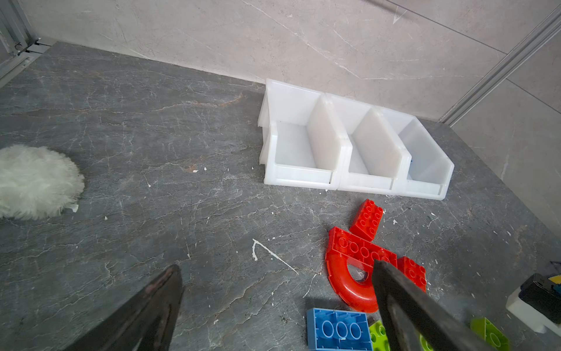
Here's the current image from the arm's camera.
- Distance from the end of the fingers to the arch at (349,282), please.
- 19.4 centimetres away.
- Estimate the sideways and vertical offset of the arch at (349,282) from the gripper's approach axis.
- Go 8.9 centimetres to the right and 14.3 centimetres down.
